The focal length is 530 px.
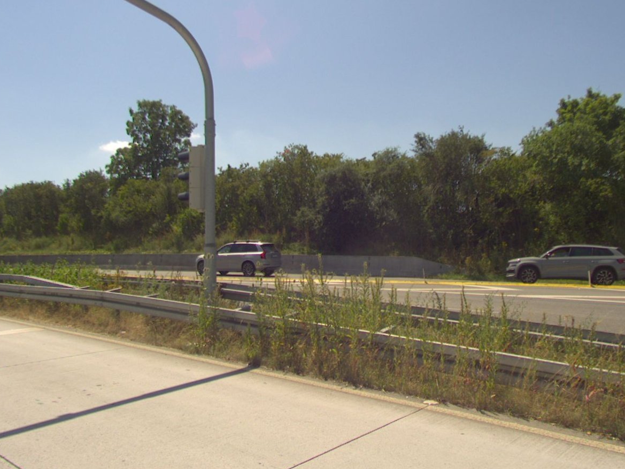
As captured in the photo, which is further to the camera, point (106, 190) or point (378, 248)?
point (106, 190)

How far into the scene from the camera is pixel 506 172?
29780 millimetres

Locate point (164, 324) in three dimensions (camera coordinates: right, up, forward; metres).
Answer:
(-2.87, -1.71, 10.30)

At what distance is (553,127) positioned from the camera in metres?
30.7

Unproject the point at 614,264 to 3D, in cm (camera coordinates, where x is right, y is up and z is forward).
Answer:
(1187, -116, 2103)

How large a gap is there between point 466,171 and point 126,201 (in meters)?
26.1

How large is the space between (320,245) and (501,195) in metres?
10.4

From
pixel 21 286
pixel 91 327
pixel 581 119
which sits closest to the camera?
pixel 91 327

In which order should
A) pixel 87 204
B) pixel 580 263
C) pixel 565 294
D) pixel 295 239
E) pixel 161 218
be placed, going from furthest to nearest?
pixel 87 204, pixel 161 218, pixel 295 239, pixel 580 263, pixel 565 294

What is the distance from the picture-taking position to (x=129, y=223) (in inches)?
1568

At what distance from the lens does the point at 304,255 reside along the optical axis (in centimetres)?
3137

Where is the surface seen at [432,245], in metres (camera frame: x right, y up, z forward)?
(6.78, -0.59, 30.31)

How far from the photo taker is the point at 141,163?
1822 inches

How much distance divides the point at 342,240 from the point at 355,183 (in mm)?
3444

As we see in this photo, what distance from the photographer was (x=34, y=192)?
165 feet

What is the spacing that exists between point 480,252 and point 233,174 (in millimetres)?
17603

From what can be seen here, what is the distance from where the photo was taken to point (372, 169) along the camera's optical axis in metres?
32.4

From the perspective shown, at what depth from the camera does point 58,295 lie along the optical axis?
1189 centimetres

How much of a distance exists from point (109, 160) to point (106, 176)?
2.83 metres

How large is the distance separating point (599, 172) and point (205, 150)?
23.7 meters

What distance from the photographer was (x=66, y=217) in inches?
1846

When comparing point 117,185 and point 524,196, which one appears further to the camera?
point 117,185
